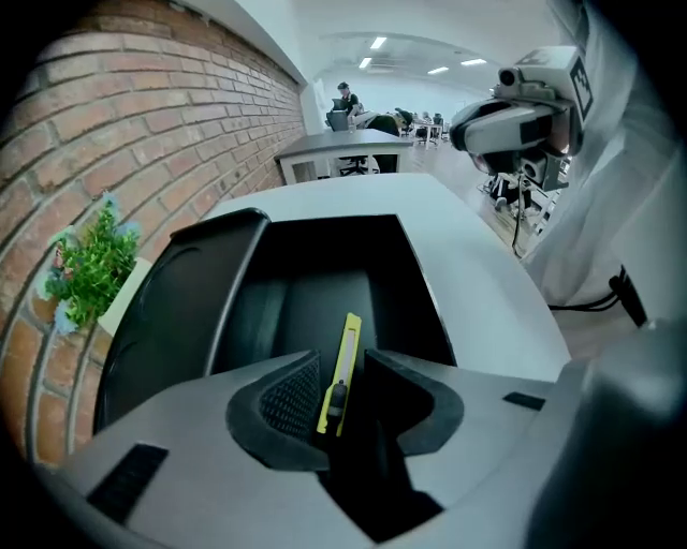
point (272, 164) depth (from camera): 31.1 in
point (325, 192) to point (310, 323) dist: 11.4 in
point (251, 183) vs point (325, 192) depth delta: 10.1 in
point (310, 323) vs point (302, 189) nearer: point (310, 323)
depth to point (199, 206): 12.9 in
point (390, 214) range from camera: 5.6 in
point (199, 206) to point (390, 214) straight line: 18.9 in
